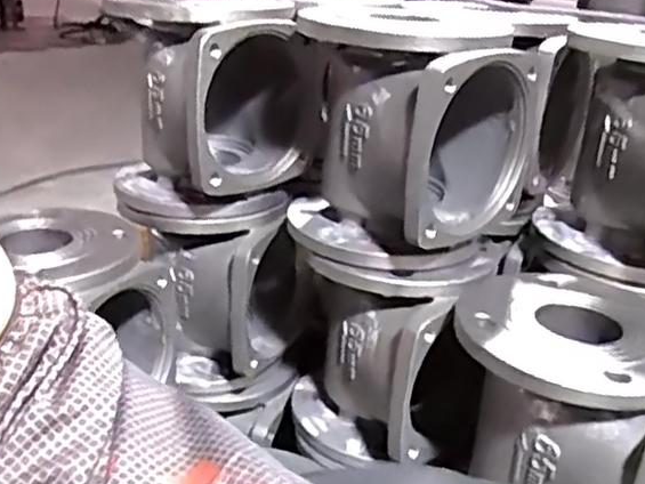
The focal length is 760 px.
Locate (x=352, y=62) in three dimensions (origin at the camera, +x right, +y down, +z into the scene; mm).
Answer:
(24, -148, 625)

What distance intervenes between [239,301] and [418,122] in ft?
0.856

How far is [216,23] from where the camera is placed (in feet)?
2.093

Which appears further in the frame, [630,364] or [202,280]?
[202,280]

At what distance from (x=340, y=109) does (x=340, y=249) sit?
0.119m

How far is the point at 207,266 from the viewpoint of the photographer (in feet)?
2.591

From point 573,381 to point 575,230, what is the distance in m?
0.244

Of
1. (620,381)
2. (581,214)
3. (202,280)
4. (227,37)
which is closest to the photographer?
(620,381)

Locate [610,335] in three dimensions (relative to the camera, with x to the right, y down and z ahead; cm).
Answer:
(21.3, 6.9, 56.9)

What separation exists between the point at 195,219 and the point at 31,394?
1.492ft

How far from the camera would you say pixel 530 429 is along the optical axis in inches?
21.81

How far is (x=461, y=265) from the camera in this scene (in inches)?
25.85

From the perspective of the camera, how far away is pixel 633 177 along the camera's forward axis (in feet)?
2.038

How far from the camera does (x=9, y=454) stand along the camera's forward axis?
10.27 inches

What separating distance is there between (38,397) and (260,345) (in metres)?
0.558

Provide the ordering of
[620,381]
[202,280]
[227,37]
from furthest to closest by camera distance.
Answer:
[202,280] > [227,37] > [620,381]

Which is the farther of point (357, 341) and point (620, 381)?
point (357, 341)

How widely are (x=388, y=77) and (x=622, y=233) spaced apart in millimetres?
260

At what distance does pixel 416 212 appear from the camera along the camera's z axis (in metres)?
0.576

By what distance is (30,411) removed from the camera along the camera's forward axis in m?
0.267

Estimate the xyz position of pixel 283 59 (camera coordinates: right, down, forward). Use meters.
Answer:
(-0.037, -0.174, 0.726)

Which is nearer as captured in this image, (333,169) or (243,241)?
(333,169)

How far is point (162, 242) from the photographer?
30.49 inches
